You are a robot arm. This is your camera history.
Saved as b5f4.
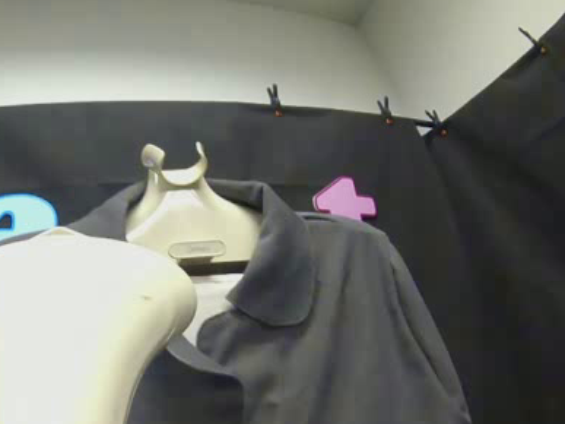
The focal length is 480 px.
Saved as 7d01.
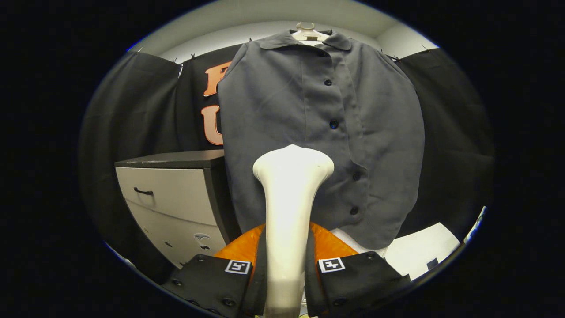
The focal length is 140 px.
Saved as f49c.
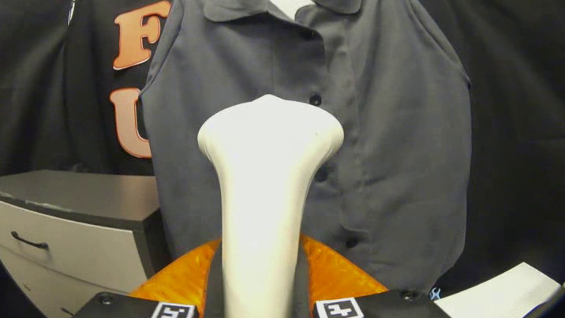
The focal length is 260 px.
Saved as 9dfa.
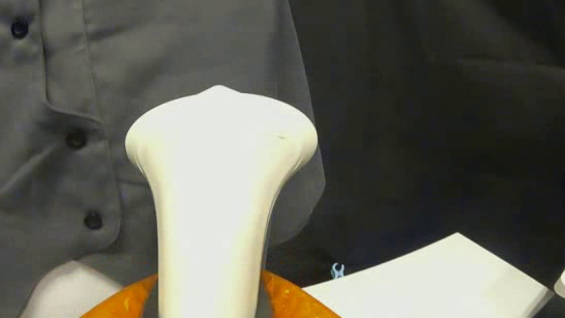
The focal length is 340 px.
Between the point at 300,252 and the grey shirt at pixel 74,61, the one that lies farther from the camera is the point at 300,252.
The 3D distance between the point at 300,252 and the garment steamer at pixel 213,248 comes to 1258 millimeters.
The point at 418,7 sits 914 millimeters from the camera.
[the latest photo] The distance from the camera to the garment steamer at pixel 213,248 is 118 millimeters.
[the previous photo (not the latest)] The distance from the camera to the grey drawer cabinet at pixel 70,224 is 277 millimeters.
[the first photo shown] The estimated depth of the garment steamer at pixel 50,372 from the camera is 105 millimeters.
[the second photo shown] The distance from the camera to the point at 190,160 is 243 millimeters.
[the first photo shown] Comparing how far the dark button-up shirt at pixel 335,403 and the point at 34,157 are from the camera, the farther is the point at 34,157.
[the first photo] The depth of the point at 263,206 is 444 millimeters.
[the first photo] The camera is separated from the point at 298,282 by 403 millimeters.
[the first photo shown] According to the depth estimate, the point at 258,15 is 2653 millimeters from the camera.
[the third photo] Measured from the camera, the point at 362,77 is 305 millimeters away.
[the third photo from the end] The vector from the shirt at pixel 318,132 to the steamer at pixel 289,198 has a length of 154 millimeters.
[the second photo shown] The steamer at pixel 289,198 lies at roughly 126 millimeters from the camera.
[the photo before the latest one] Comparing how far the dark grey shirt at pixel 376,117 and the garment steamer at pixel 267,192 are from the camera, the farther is the dark grey shirt.
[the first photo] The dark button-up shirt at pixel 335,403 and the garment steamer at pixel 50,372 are 304 millimeters apart.
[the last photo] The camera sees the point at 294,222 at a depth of 398 millimeters.
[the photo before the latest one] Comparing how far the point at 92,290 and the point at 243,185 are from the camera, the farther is the point at 92,290.
